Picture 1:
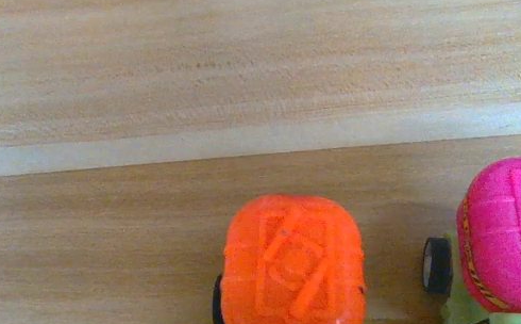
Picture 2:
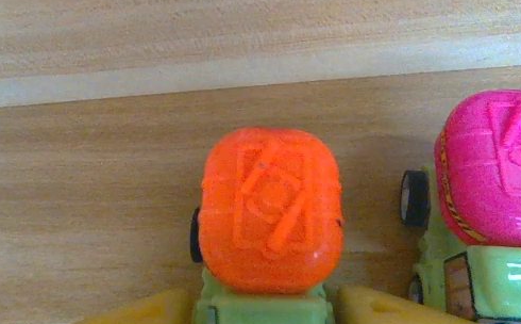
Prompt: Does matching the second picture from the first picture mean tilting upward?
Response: No.

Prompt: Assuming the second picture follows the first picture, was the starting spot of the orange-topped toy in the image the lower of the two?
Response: Yes.

